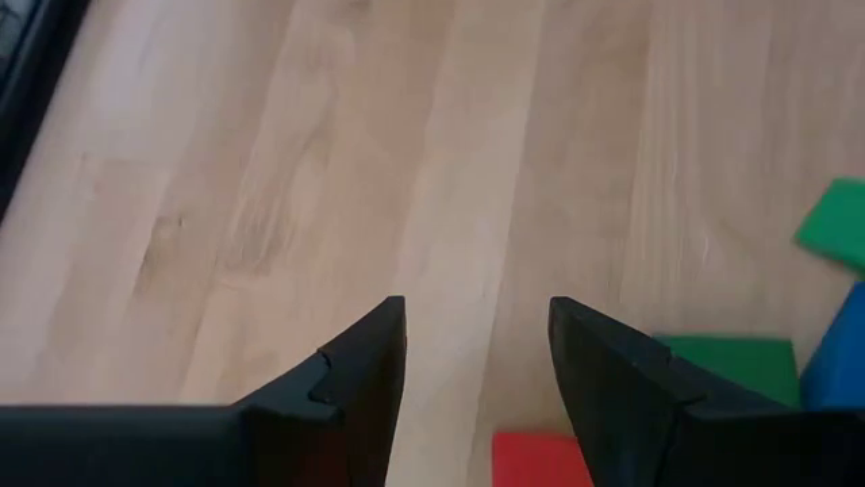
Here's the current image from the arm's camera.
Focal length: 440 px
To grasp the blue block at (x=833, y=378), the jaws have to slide right.
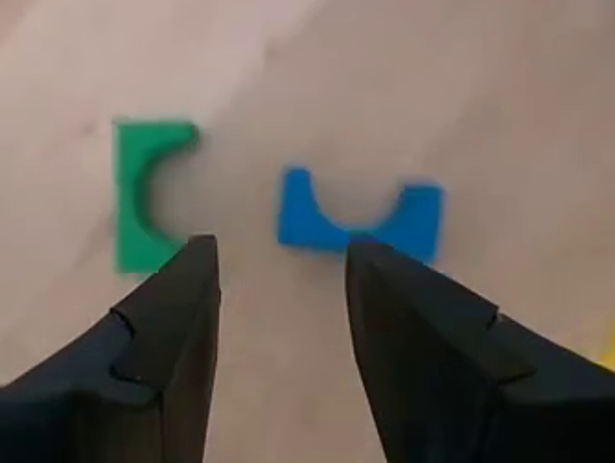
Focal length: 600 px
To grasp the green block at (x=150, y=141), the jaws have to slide left.
